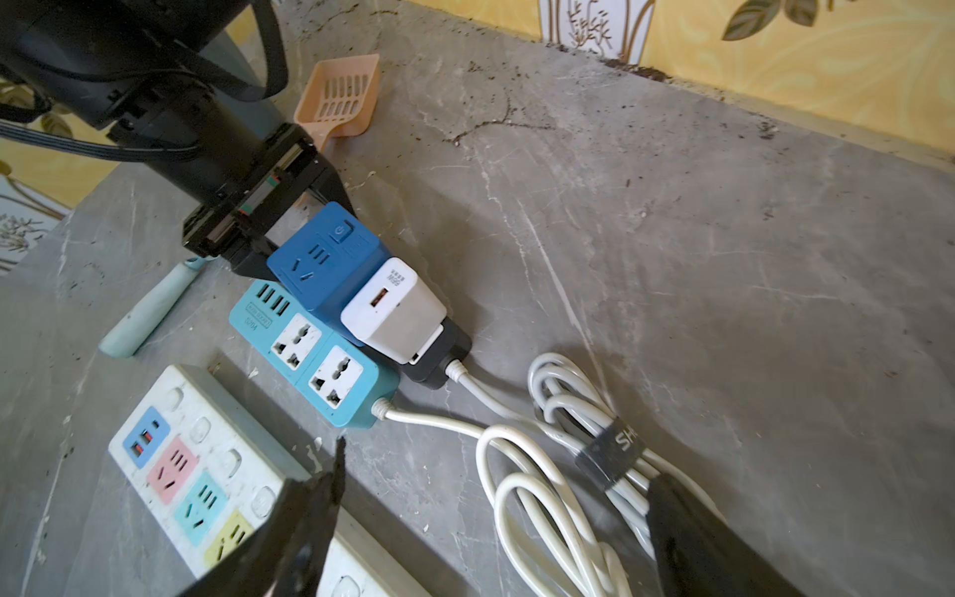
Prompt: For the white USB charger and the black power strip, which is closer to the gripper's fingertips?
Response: The white USB charger.

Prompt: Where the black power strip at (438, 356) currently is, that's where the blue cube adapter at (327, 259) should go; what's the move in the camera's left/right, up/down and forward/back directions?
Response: Right 0.064 m, down 0.059 m, forward 0.030 m.

